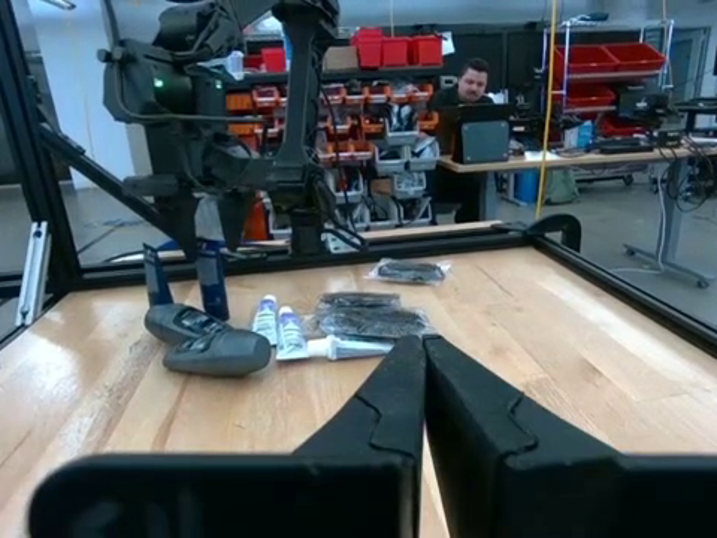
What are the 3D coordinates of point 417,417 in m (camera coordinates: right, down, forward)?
(0.008, 0.021, 0.067)

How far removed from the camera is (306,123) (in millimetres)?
667

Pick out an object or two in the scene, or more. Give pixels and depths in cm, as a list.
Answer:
- laptop (483, 141): 226.6 cm
- wooden desk (593, 359): 44.9 cm
- toiletries (266, 316): 55.0 cm
- person (472, 82): 233.3 cm

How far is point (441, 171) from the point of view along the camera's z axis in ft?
8.157

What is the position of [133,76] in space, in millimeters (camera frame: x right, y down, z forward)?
(-212, -181, 463)

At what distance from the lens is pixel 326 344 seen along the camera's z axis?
0.486 meters

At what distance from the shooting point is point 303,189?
69.2 centimetres

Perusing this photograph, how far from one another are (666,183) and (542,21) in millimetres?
2749

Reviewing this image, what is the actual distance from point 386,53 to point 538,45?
3172mm

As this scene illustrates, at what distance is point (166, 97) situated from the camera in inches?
18.94

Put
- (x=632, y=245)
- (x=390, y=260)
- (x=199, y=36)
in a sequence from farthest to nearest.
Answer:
(x=632, y=245) → (x=390, y=260) → (x=199, y=36)

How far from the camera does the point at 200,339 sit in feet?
1.531

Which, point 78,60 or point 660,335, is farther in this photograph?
point 78,60

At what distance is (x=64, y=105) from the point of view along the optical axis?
4371mm

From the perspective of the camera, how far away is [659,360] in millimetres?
438

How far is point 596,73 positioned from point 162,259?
16.364 ft

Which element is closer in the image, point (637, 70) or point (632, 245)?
point (632, 245)

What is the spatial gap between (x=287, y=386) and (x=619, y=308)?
38.3 centimetres
